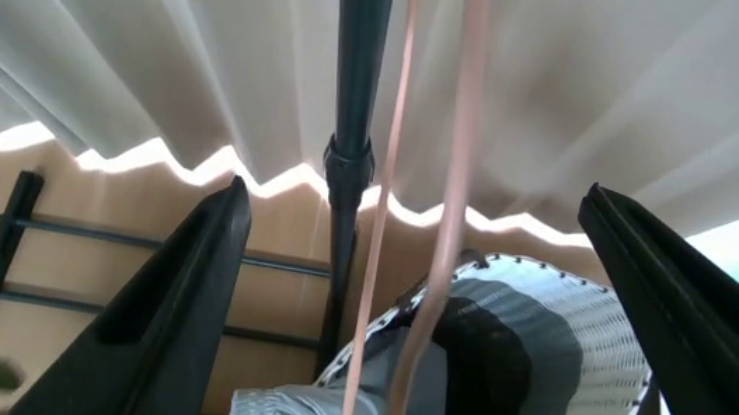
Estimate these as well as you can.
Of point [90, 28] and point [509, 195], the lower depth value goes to point [90, 28].
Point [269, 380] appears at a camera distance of 0.951 metres.
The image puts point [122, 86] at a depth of 0.794 metres.
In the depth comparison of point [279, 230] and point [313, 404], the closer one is point [313, 404].
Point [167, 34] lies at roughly 0.637 metres from the camera.
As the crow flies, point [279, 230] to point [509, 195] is 0.526 metres.
